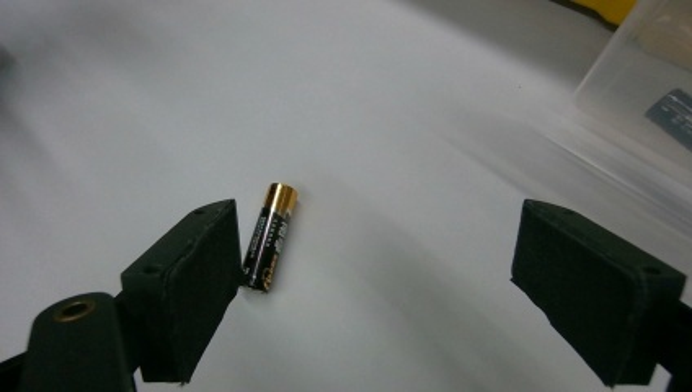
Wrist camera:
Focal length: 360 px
Input: depth of the battery at x=271, y=237
Output: 15.9 cm.
Input: Can u tell how long the battery at x=271, y=237 is
Output: 4.8 cm.
Input: Teleop here, how wide is the battery at x=271, y=237 so I can set the jaws?
Output: 1.3 cm.
